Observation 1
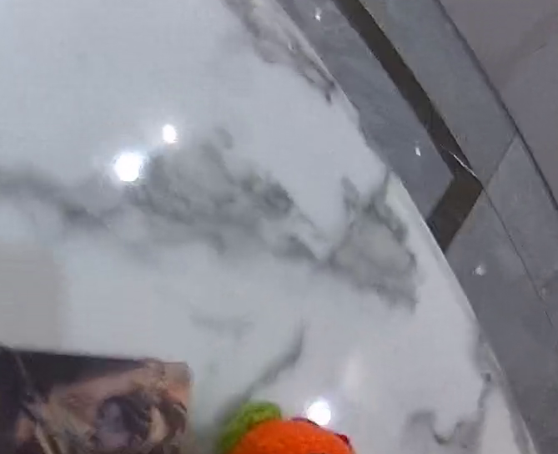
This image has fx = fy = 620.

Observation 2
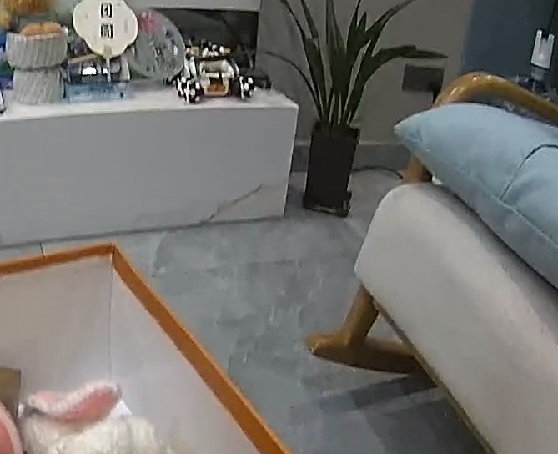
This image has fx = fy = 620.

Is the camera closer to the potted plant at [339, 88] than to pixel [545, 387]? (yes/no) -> no
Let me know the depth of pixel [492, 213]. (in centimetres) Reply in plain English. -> Along the camera's viewing axis, pixel [492, 213] is 65.3 centimeters out.
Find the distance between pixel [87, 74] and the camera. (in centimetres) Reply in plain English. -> Measured from the camera, pixel [87, 74] is 130.7 centimeters away.
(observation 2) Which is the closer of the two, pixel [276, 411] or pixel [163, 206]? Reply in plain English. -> Depth-wise, of pixel [276, 411] and pixel [163, 206], the nearer is pixel [276, 411].
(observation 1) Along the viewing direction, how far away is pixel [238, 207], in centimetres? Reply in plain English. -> The camera sees pixel [238, 207] at a depth of 20.0 centimeters.
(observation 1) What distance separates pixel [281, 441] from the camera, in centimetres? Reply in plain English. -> The camera sees pixel [281, 441] at a depth of 15.5 centimeters.
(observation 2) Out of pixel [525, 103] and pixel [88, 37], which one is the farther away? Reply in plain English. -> Comparing pixel [525, 103] with pixel [88, 37], the object at greater depth is pixel [88, 37].
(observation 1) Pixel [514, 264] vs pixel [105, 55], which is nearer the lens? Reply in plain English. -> When pixel [514, 264] and pixel [105, 55] are compared by distance to the camera, the closer is pixel [105, 55].
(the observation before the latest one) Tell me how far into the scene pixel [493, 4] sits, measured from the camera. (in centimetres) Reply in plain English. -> The photo places pixel [493, 4] at a depth of 95.5 centimeters.
